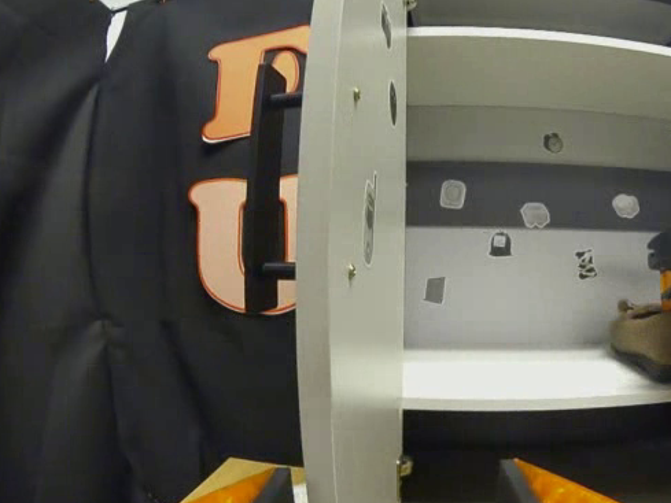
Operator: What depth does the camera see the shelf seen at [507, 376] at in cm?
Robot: 47.8
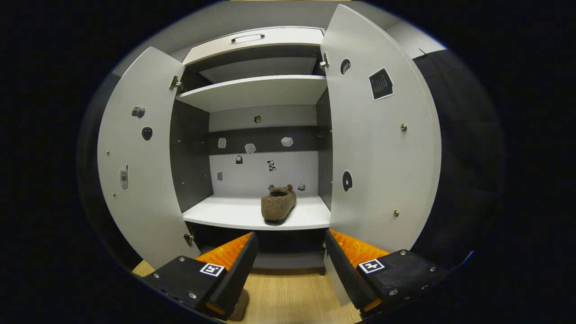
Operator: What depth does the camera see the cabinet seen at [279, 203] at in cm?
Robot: 37.0
